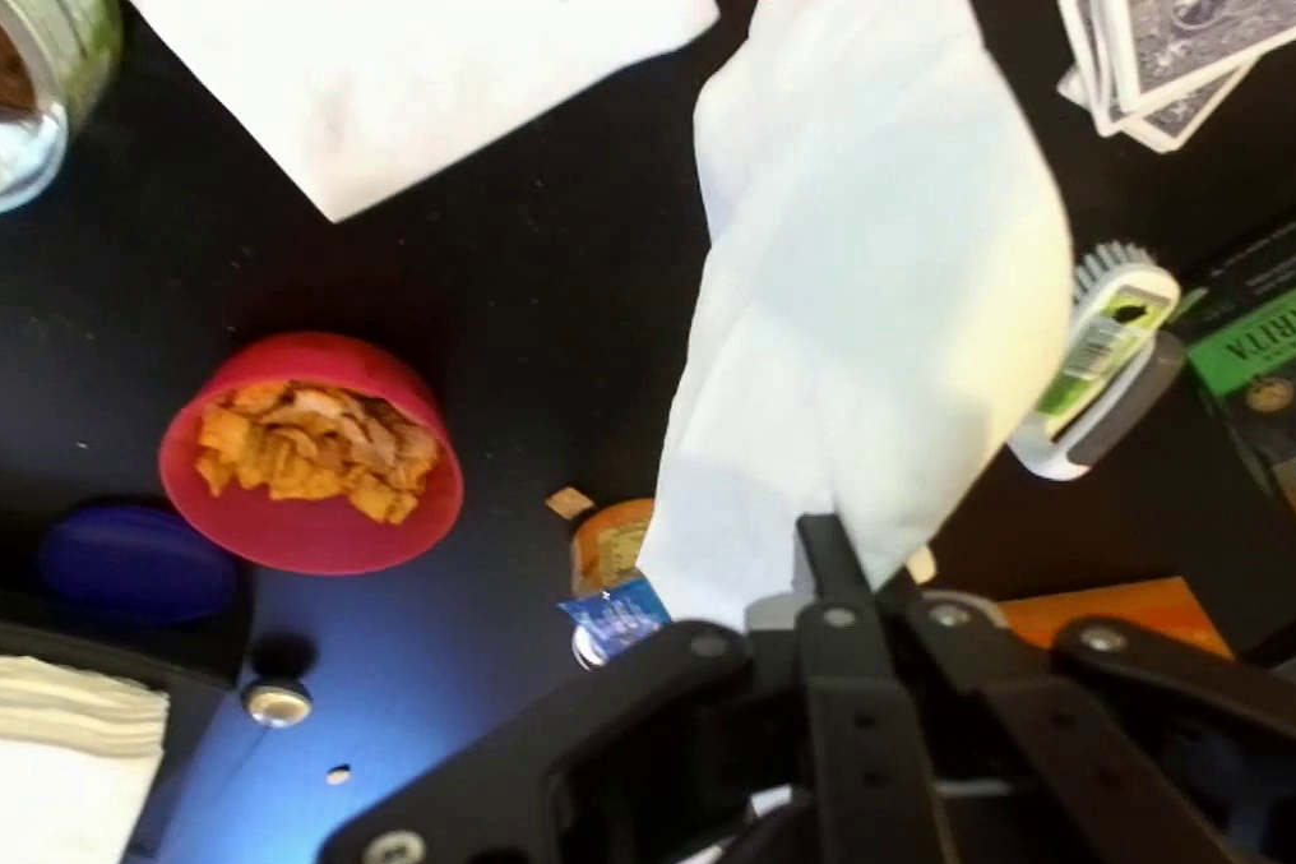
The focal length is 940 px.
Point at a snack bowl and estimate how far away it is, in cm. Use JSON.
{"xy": [310, 537], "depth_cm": 44.1}
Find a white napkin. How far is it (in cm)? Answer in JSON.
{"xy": [878, 333], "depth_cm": 15.8}
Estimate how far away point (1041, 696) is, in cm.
10.1
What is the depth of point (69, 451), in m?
0.433
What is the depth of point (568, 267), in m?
0.393
